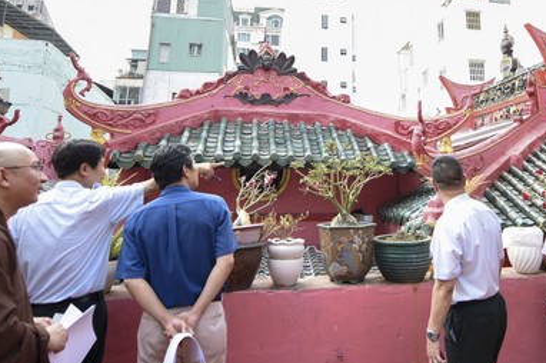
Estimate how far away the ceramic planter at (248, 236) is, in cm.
289.8
